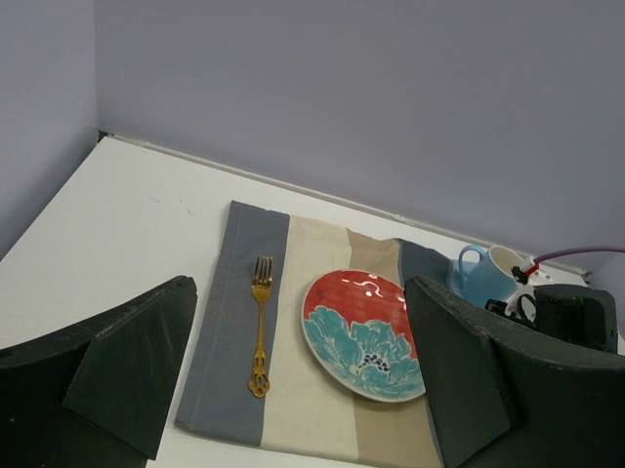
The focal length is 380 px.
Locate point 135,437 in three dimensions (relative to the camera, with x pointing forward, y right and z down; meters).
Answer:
(0.101, -0.048, 0.053)

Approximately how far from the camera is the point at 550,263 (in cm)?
93.6

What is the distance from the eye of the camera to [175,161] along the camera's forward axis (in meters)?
0.70

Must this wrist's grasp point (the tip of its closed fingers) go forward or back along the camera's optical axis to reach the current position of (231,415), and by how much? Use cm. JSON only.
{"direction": "forward", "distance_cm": 26.7}

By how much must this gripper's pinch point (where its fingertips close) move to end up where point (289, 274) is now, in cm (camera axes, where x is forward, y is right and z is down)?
(43.6, -3.4, 3.7)

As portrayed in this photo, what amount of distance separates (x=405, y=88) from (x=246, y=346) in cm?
49.9

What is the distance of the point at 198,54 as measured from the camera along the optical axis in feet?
2.04

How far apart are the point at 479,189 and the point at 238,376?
0.62 m

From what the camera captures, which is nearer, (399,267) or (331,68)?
(331,68)

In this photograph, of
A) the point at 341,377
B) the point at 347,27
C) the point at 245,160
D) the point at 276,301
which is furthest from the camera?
the point at 245,160

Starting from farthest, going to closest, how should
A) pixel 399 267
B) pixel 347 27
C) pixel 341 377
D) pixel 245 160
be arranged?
1. pixel 245 160
2. pixel 399 267
3. pixel 347 27
4. pixel 341 377

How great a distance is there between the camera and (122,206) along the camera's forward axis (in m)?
0.58

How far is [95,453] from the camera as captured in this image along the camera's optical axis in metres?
0.08

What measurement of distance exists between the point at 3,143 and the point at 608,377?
1.938 ft

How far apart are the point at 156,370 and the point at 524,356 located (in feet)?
0.32

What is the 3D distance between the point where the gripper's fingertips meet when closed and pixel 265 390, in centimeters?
34.5

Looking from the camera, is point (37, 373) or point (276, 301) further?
point (276, 301)

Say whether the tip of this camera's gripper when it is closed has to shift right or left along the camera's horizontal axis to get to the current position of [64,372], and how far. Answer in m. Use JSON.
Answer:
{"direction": "left", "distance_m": 0.043}

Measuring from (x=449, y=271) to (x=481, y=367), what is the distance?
0.69 metres

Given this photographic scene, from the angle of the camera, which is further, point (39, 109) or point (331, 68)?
point (331, 68)

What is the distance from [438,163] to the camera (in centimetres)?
76.0

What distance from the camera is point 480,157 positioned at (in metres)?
0.75

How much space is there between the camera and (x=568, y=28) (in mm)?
594

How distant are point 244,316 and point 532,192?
663 millimetres

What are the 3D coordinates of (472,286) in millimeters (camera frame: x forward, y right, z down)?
(687, 283, 84)

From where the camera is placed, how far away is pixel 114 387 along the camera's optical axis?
9.1 cm

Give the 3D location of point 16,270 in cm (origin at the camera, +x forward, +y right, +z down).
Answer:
(45.0, -35.6, 3.7)
